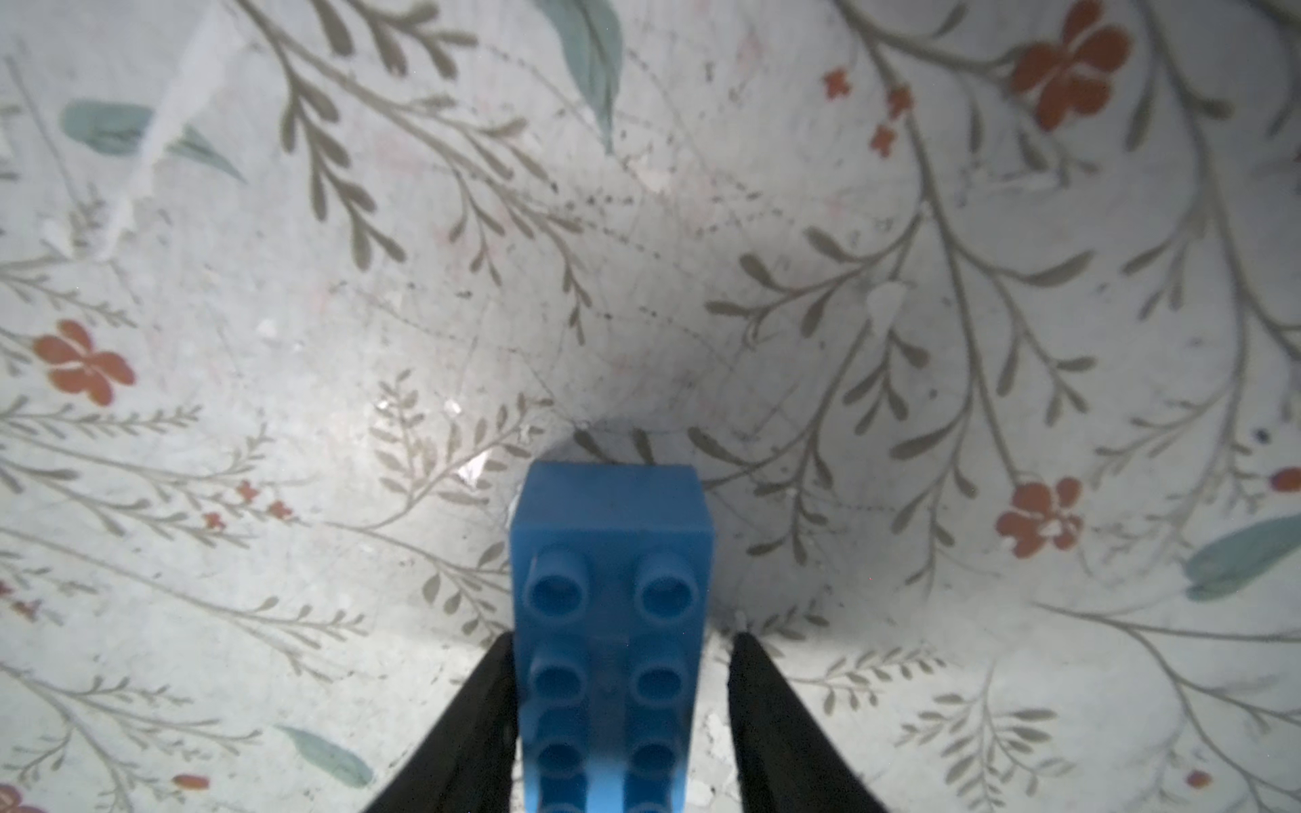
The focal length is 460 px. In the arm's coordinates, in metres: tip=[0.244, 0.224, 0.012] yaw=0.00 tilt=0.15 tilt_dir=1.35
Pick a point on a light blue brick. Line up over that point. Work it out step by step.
Light blue brick: pixel (610, 563)
Spot straight below the gripper: (633, 658)
Error right in the picture ≈ -0.005 m
Error up in the picture ≈ 0.033 m
Picture right, in the arm's axes = (cos(yaw), sin(yaw)) = (cos(0.00), sin(0.00)) = (1.000, 0.000)
Picture up, in the arm's axes = (-sin(yaw), cos(yaw)) = (0.000, 1.000)
Move = error right × picture right + error up × picture up = -0.005 × (1.000, 0.000) + 0.033 × (0.000, 1.000) = (-0.005, 0.033) m
New position = tip + move = (0.244, 0.224) + (-0.005, 0.033) = (0.239, 0.257) m
Distance to move = √((-0.005)² + 0.033²) = 0.033 m
Already lined up (within 0.02 m)? 0.033 ≥ 0.02, so no
